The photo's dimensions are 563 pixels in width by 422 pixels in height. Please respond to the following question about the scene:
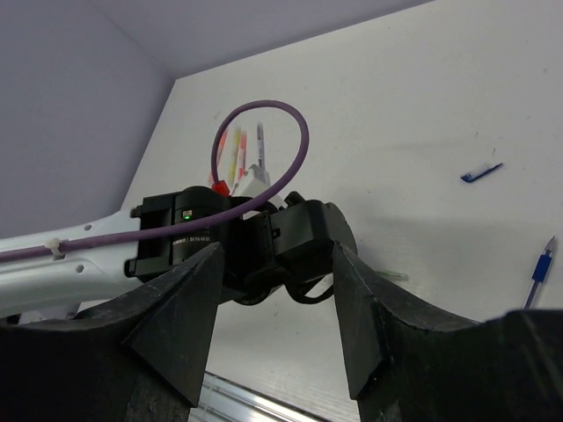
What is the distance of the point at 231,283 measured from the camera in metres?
0.259

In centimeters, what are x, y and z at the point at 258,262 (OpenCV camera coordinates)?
(-2.4, 4.2, 27.4)

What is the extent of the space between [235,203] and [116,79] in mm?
810

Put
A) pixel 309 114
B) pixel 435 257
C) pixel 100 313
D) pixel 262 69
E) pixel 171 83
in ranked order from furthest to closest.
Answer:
pixel 171 83
pixel 262 69
pixel 309 114
pixel 435 257
pixel 100 313

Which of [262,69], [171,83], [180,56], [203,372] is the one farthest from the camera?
[171,83]

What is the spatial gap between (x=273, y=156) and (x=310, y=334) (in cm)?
34.0

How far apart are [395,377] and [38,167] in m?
0.917

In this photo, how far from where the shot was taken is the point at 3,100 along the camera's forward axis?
712mm

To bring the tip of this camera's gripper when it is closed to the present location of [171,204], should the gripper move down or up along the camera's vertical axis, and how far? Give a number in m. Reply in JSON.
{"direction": "up", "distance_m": 0.022}

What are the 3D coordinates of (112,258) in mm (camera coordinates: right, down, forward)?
(-127, 35, 248)

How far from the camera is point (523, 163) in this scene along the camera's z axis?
427 mm

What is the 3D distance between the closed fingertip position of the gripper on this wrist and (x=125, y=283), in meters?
0.152

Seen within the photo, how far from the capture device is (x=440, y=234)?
0.446 m

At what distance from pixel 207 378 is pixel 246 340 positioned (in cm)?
9.0

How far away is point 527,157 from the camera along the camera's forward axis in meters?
0.427

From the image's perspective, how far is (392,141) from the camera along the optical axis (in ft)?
1.776

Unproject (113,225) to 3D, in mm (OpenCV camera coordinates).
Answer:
(-132, 12, 259)

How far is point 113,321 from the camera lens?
0.220 ft

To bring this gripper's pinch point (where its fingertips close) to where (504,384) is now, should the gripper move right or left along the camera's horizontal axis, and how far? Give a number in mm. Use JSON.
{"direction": "right", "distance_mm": 27}

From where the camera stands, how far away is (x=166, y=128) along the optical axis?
935 millimetres

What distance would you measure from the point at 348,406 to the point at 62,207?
0.758m

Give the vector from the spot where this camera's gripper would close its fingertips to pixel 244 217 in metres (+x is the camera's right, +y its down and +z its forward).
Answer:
(-0.035, -0.011, 0.162)

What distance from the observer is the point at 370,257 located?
19.04 inches

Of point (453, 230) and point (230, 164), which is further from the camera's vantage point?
point (230, 164)

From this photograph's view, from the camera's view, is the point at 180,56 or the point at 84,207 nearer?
the point at 84,207

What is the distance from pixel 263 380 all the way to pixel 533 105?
52.6cm
